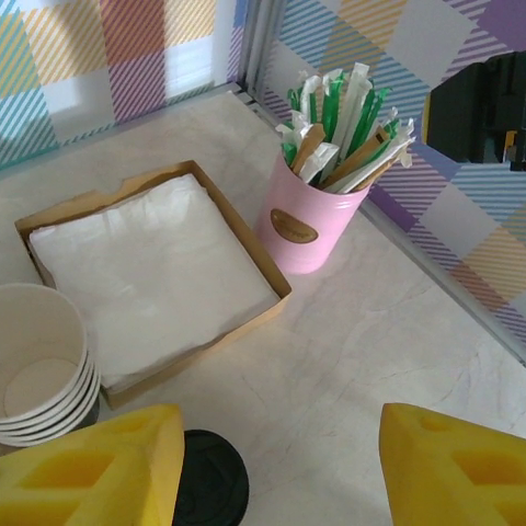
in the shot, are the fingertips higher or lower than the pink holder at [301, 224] Lower
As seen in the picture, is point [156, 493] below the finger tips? Yep
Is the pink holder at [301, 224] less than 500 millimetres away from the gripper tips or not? Yep
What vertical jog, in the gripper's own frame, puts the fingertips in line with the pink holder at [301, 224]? Down by 91 millimetres
